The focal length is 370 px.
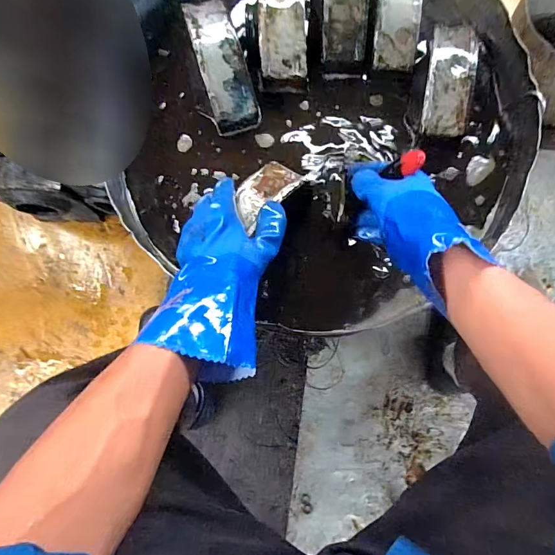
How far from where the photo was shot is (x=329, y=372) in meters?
0.779

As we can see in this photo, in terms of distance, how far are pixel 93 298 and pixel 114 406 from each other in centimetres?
66.5

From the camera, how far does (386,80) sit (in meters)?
0.540

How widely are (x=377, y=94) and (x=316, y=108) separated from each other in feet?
0.289

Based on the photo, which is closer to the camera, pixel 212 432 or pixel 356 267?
pixel 356 267

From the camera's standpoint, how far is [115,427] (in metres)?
0.281

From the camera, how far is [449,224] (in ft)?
1.123

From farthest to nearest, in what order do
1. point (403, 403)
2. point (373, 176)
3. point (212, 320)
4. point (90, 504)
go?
1. point (403, 403)
2. point (373, 176)
3. point (212, 320)
4. point (90, 504)

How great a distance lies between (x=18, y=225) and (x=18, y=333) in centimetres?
24.2

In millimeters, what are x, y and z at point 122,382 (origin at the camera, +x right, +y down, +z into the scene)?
(-121, 85, 302)

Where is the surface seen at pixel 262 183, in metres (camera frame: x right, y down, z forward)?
(-0.016, -0.114, 0.480)

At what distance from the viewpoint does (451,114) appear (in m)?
0.488

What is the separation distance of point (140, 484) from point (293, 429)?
53.9 centimetres

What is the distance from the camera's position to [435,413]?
0.755m

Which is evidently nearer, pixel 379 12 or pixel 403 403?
pixel 379 12

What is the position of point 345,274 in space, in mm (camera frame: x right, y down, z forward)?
(99, -2, 531)

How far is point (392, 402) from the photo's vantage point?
2.503ft

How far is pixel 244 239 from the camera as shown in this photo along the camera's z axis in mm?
411

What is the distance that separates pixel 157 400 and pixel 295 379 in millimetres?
518

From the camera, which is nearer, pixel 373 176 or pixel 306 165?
pixel 373 176

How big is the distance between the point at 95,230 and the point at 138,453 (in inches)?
28.30

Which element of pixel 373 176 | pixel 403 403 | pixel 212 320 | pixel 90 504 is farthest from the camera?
pixel 403 403

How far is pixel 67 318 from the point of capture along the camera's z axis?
0.872m
